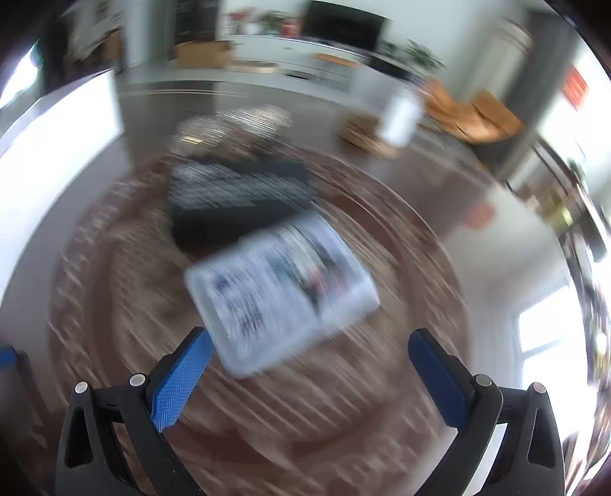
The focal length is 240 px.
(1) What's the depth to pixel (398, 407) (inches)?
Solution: 4.7 inches.
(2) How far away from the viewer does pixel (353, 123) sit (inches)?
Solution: 9.5 inches.
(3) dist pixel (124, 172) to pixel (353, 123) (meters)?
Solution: 0.263 meters.
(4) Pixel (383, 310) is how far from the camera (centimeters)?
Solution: 15.3 centimeters.
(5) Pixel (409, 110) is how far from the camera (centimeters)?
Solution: 20.4 centimeters.
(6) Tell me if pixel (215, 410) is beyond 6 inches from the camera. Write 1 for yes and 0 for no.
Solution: 0
